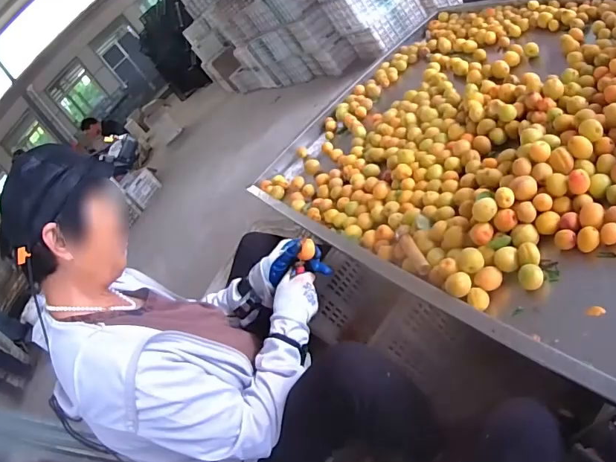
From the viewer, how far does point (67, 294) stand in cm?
66.8

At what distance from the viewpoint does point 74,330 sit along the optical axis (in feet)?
1.966

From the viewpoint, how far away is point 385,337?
40.49 inches

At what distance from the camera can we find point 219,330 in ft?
2.815

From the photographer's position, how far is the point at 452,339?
0.992 m

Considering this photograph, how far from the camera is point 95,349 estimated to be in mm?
594

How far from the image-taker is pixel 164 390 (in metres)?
0.642

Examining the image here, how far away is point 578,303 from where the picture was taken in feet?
1.828
